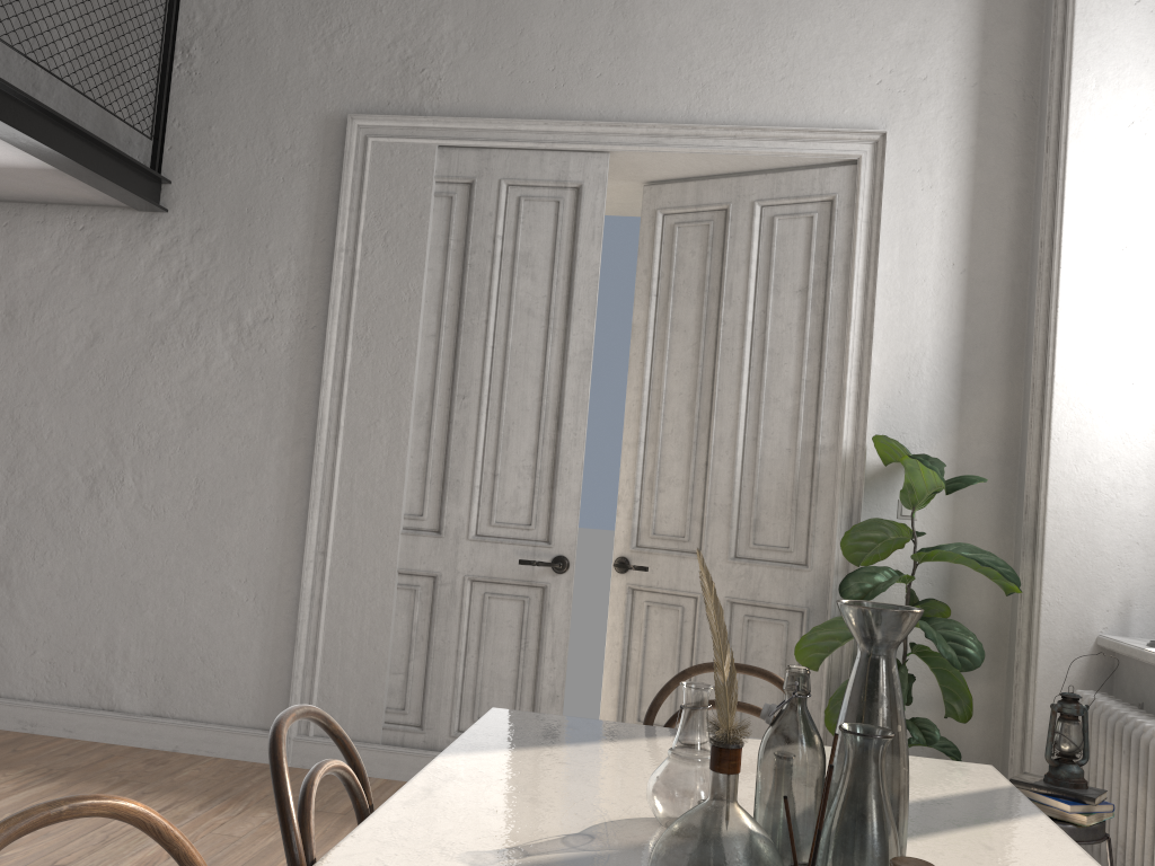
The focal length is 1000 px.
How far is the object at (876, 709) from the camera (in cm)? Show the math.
Opposite edges: (917, 607), (901, 853)
Physical size ≈ 33.7 cm
Size in pixels = √((917 − 901)² + (853 − 607)²) = 247 px
Distance from the camera = focal length × physical size ÷ size in pixels = 1000 × 33.7 ÷ 247 = 136.4 cm
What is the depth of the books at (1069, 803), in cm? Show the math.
Opposite edges: (1021, 791), (1114, 806)
Physical size ≈ 26.1 cm
Size in pixels = √((1114 − 1021)² + (806 − 791)²) = 94 px
Distance from the camera = focal length × physical size ÷ size in pixels = 1000 × 26.1 ÷ 94 = 277.7 cm
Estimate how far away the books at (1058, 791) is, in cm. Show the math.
Opposite edges: (1009, 779), (1106, 799)
Physical size ≈ 27.5 cm
Size in pixels = √((1106 − 1009)² + (799 − 779)²) = 99 px
Distance from the camera = focal length × physical size ÷ size in pixels = 1000 × 27.5 ÷ 99 = 277.8 cm
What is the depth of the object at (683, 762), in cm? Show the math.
Opposite edges: (681, 682), (678, 817)
Physical size ≈ 21.0 cm
Size in pixels = √((681 − 678)² + (817 − 682)²) = 135 px
Distance from the camera = focal length × physical size ÷ size in pixels = 1000 × 21.0 ÷ 135 = 155.6 cm
